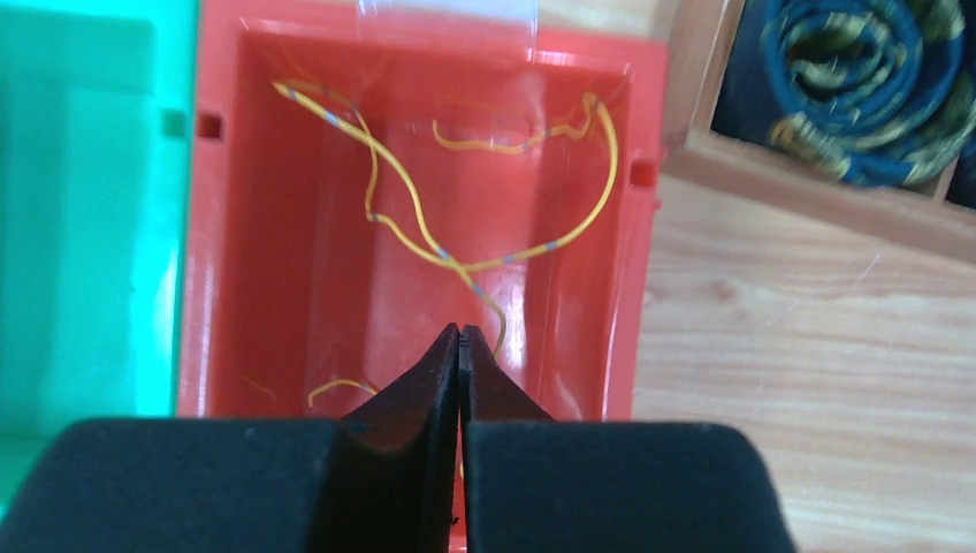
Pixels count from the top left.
Would you say the wooden tray at (x=909, y=218) sits to the left of the claw? (yes/no) No.
Say right or left: where are the gripper jaws relative to the plaid cloth at (x=848, y=86) in the photo? Left.
If the robot picked up the wooden tray at (x=909, y=218), which way would it have to carry it in the image to reach the plaid cloth at (x=848, y=86), down or up? Up.
